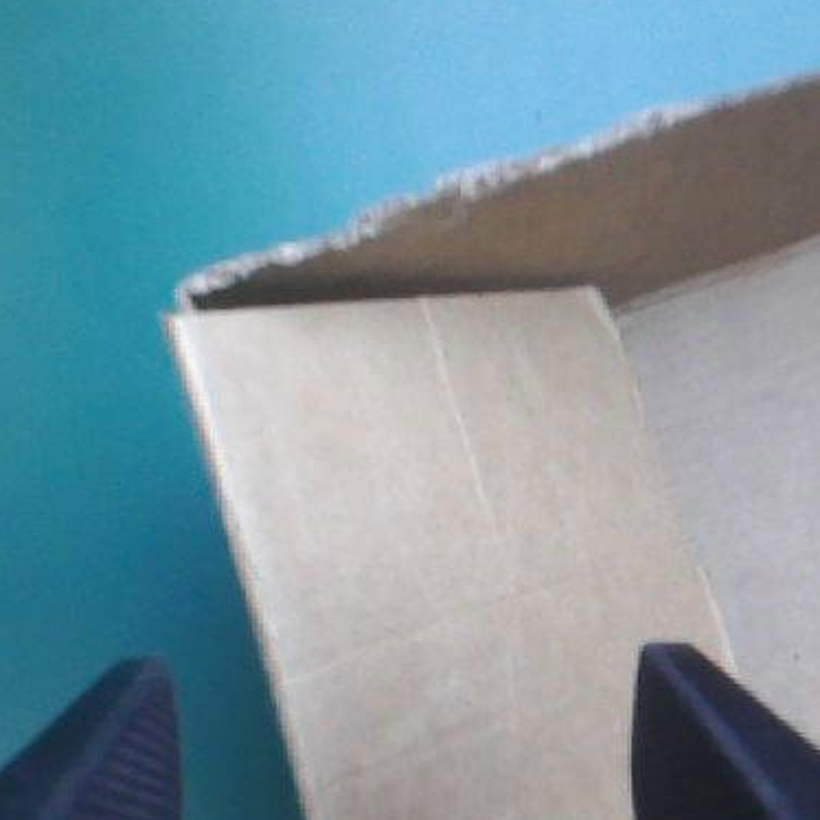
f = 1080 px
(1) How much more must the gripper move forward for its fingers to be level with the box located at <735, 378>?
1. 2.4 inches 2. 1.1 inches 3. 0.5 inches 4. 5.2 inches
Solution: 4. 5.2 inches
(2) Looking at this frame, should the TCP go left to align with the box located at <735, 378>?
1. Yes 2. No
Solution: 2. No
